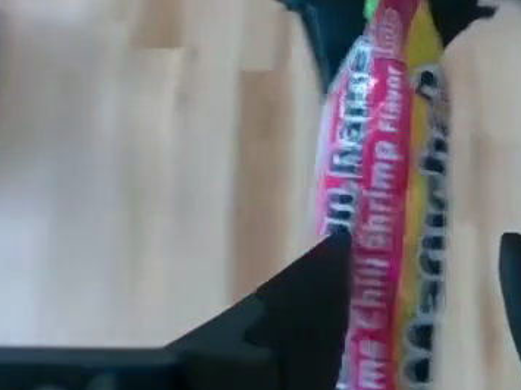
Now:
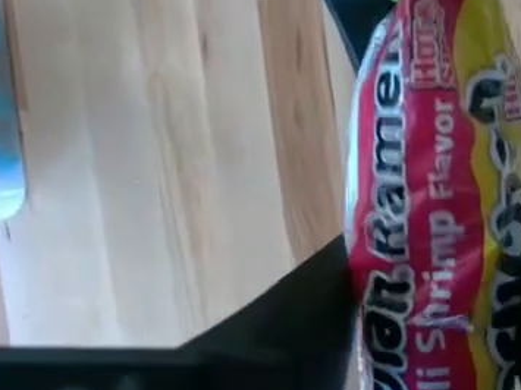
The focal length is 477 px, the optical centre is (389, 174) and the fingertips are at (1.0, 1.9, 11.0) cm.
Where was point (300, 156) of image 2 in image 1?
[251, 215]
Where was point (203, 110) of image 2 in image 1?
[166, 161]
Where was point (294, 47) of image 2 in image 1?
[263, 117]
